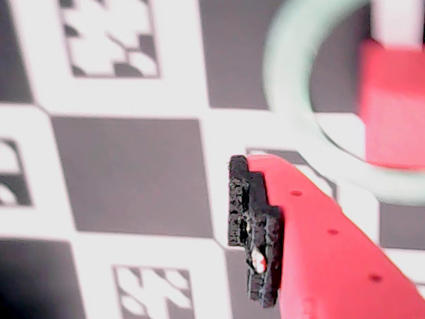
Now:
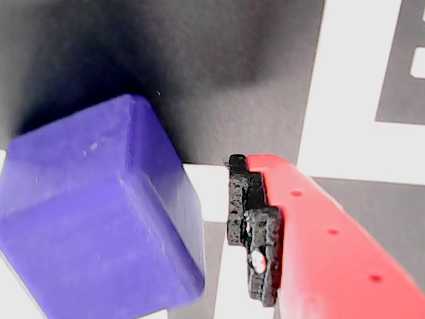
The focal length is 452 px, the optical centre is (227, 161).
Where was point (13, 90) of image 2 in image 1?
out of view
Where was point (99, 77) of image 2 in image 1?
out of view
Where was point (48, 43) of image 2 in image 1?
out of view
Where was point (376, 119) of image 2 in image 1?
out of view
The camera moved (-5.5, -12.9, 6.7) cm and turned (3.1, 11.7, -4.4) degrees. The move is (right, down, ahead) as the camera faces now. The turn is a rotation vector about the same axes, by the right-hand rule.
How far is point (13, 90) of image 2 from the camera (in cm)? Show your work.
Same point in image 1: out of view, so can't triangulate
Depth by eye: about 10.8 cm
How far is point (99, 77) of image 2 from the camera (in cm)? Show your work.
Same point in image 1: out of view, so can't triangulate
Depth by eye: about 10.8 cm
